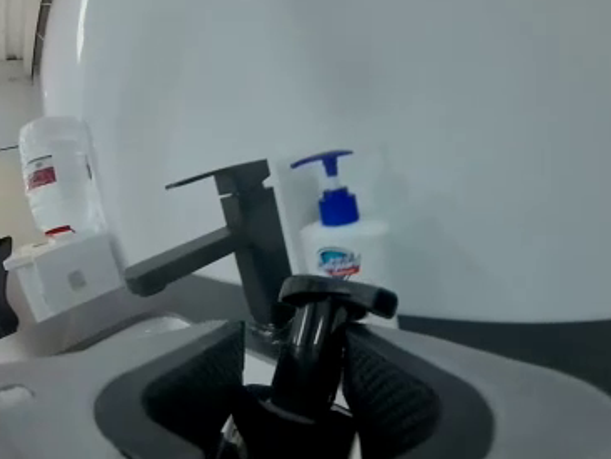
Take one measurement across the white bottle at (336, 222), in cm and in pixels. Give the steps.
Actual size ≈ 5.2 cm
Endpoints: (308, 226), (376, 218)
Size in the image = sqrt((376 - 308)^2 + (226 - 218)^2) = 68 px
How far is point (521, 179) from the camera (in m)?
0.151
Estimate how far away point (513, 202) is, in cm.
15.8
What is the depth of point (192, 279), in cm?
44.3
